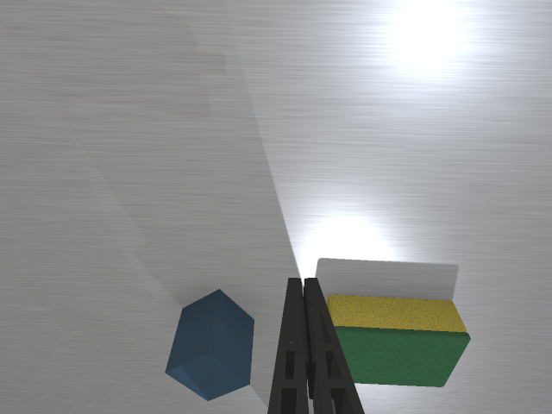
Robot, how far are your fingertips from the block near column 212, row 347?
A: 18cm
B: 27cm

A

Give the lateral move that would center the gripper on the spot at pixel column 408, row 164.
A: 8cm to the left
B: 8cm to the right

B

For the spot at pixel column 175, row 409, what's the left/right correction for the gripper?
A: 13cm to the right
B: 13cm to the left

B

